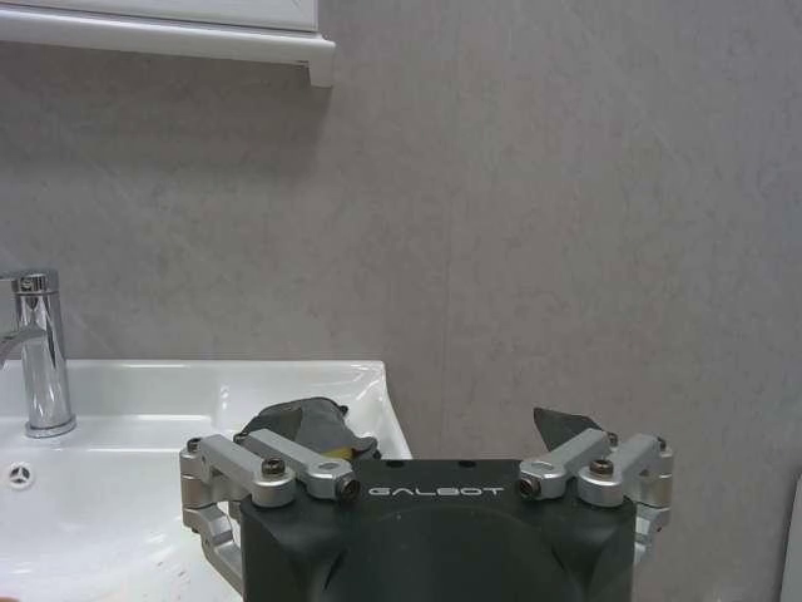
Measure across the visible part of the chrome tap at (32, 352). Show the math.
True span ≈ 19.5 cm
Edge pixels: (22, 269), (43, 436)
Apparent span = √((43 - 22)² + (436 - 269)²) = 168 px
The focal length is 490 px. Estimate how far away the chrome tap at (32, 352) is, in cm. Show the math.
Depth = focal length × true span / apparent span = 490 × 19.5 / 168 = 56.9 cm
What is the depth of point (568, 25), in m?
0.67
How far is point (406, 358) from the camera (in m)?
0.70
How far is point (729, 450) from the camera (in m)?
0.79
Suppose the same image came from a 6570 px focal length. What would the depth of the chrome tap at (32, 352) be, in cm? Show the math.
Depth = focal length × true span / apparent span = 6570 × 19.5 / 168 = 762.6 cm
